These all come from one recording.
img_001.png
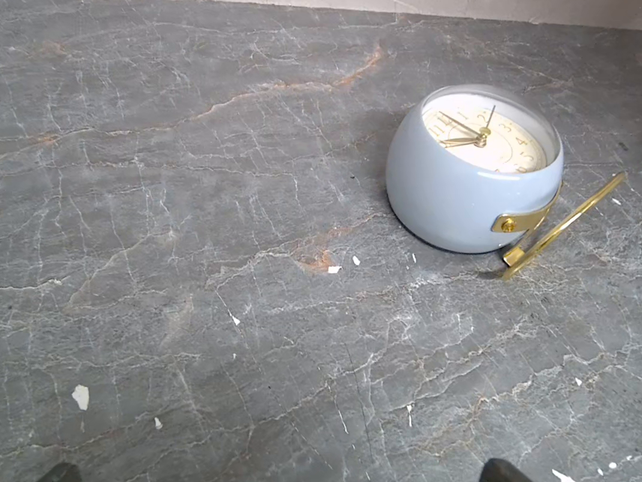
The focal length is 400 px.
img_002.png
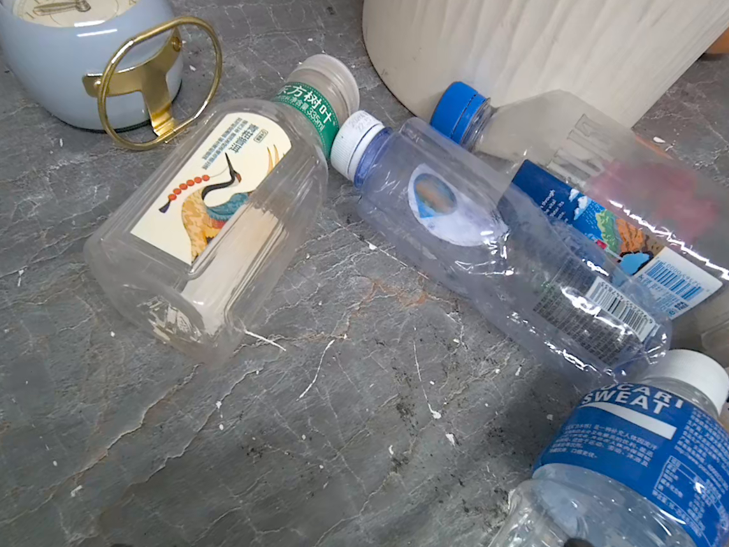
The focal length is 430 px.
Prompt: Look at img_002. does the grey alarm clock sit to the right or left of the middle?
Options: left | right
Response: left

